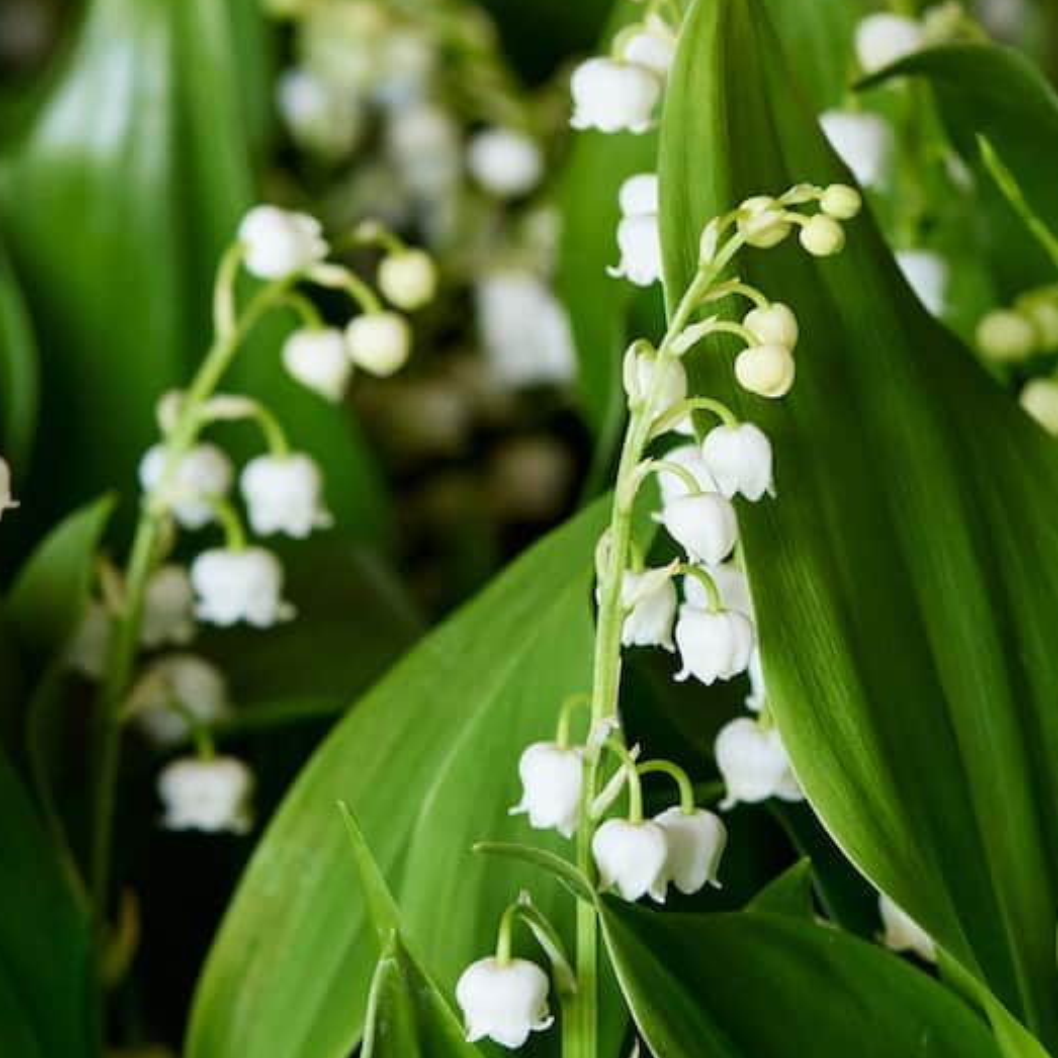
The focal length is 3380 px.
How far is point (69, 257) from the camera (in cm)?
37.0
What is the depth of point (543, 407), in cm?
41.6
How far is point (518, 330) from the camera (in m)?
0.395
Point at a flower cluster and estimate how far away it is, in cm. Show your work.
Pixel: (670, 589)
Endpoints: (518, 1044), (761, 201)
Apparent span = sqrt((761 - 518)**2 + (1044 - 201)**2) = 877 px
Real span ~ 7.1 cm
Distance from the camera = focal length * real span / apparent span = 3380 * 7.1 / 877 = 27.4 cm
